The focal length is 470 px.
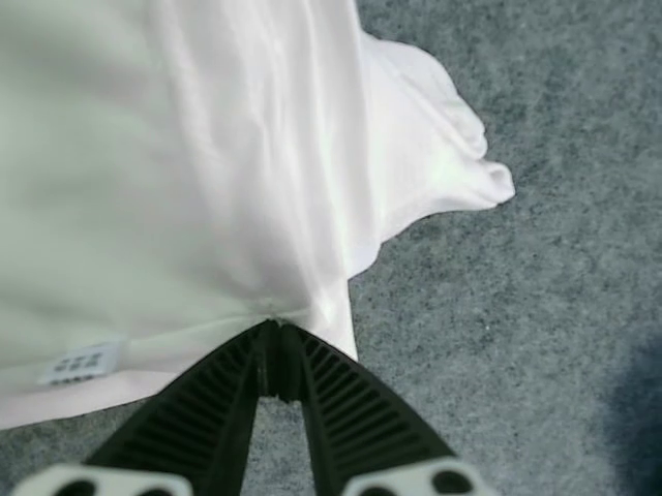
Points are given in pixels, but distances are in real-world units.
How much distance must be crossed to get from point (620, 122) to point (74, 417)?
0.20 metres

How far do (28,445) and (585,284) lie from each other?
0.630 feet

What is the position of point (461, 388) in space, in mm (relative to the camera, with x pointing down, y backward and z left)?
(47, -158, -42)

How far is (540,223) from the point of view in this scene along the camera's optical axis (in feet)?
0.48

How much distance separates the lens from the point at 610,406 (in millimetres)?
159

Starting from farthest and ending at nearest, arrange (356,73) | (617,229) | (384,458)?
(617,229)
(356,73)
(384,458)

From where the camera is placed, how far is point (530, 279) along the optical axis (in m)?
0.15

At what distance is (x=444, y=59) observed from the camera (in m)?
0.14

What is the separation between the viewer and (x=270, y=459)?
161 mm

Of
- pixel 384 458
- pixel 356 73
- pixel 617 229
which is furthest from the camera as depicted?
pixel 617 229

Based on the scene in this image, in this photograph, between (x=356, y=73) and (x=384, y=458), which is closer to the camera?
(x=384, y=458)

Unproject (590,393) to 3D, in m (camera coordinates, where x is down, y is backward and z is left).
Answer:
(0.049, -0.158, -0.085)

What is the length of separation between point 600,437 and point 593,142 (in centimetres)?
10.0

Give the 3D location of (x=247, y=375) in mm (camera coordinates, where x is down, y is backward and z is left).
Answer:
(28, -104, 20)

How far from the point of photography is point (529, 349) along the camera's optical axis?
15.5cm

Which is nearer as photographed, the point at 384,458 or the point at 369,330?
the point at 384,458

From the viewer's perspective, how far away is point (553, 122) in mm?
142

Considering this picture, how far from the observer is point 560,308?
6.01 inches

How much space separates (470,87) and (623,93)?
4.6cm

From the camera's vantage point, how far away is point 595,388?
158 millimetres

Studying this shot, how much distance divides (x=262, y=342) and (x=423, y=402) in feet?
0.23

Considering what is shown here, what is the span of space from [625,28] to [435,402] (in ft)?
0.42

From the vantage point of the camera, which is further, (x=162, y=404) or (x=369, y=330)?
(x=369, y=330)
